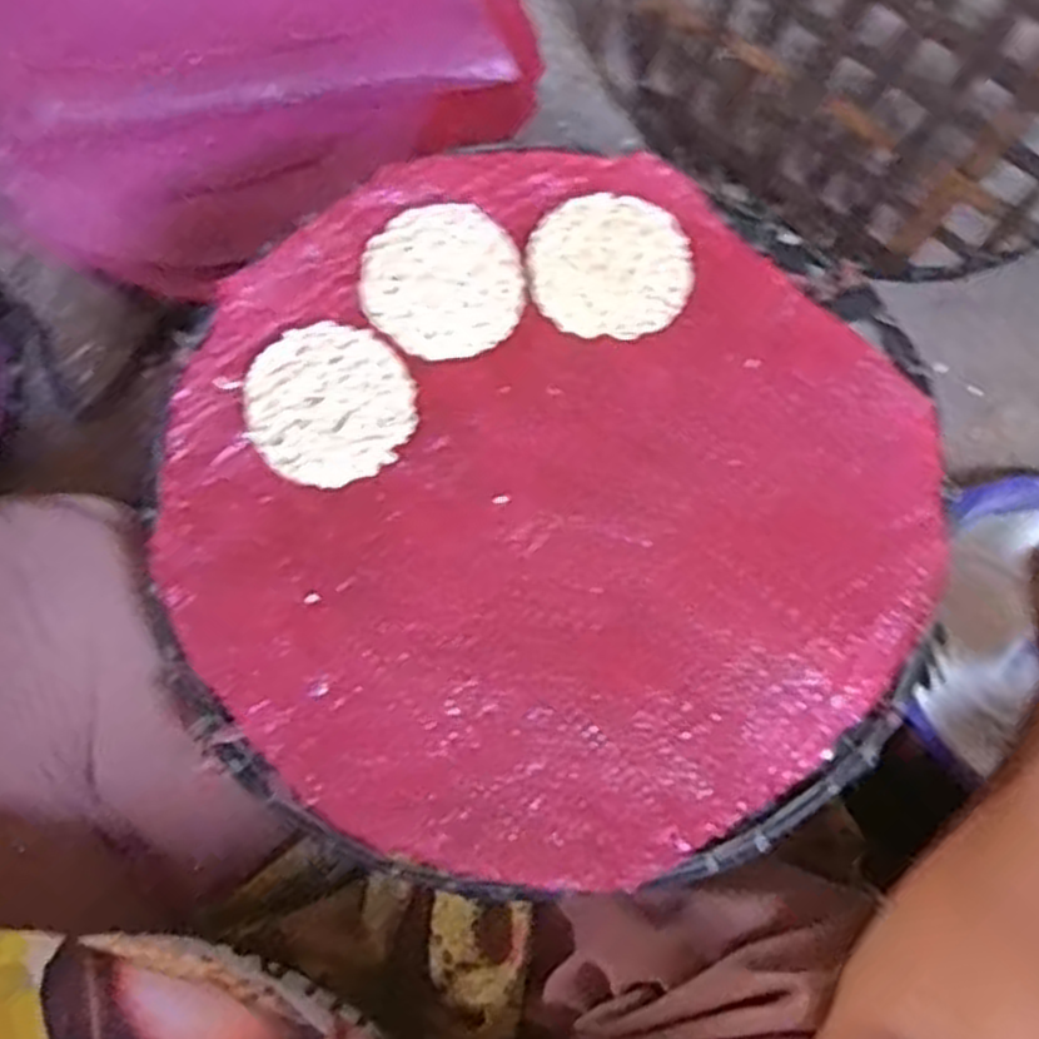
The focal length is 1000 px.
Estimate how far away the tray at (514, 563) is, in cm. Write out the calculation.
Edge pixels: (146, 548), (949, 548)
Actual size ≈ 36.8 cm
Size in pixels = 949 − 146 = 803 px
Depth = focal length × actual size / size in pixels = 1000 × 36.8 / 803 = 45.8 cm
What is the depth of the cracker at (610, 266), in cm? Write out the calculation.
Edge pixels: (525, 266), (693, 266)
Actual size ≈ 8.2 cm
Size in pixels = 693 − 525 = 168 px
Depth = focal length × actual size / size in pixels = 1000 × 8.2 / 168 = 48.8 cm
